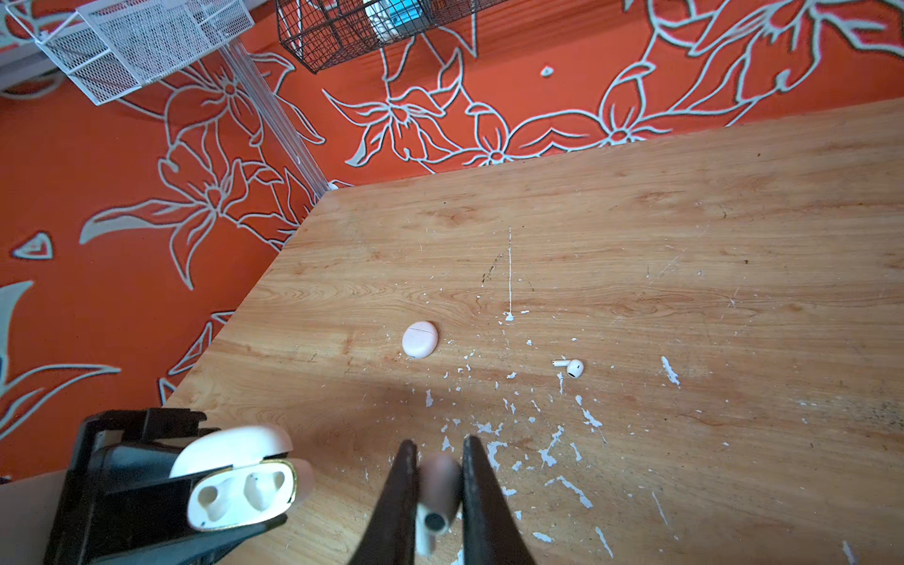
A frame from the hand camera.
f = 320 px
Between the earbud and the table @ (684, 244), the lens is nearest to the earbud.
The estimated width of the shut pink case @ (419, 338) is 5.0 cm.
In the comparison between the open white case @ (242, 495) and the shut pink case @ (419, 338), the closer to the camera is the open white case.
